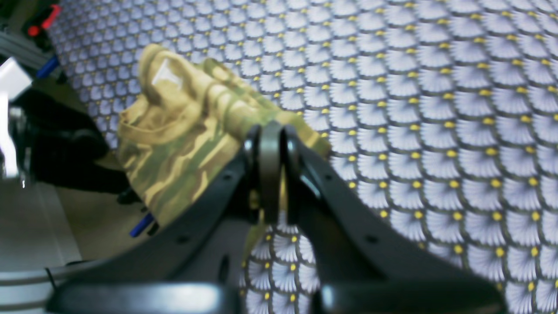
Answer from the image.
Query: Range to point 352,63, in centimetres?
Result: 25.0 centimetres
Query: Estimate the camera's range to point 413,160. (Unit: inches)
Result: 8.6 inches
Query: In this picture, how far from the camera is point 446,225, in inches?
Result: 7.9 inches
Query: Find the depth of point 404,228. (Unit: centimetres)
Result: 21.1 centimetres
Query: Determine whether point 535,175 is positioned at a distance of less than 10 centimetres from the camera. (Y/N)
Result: N
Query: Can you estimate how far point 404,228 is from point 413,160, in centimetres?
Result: 6.2 centimetres
